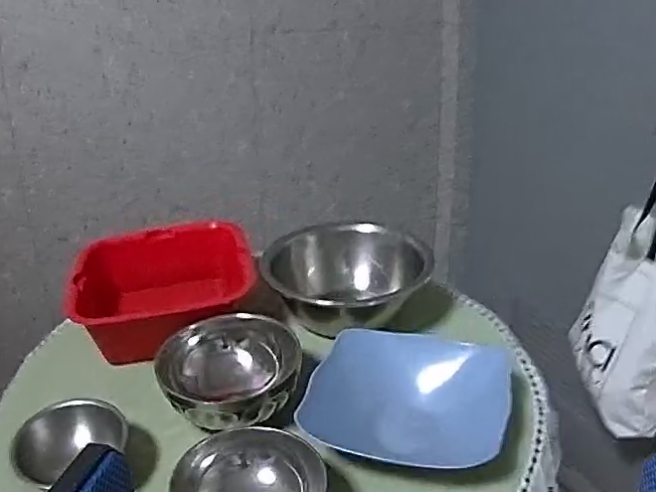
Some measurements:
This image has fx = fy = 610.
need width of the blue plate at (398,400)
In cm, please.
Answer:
19 cm
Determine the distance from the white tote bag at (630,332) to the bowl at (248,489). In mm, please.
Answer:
919 mm
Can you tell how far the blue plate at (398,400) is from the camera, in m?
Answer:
0.58 m
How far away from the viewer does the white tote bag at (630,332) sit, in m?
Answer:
1.16 m
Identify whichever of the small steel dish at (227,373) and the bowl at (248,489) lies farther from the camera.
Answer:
the small steel dish
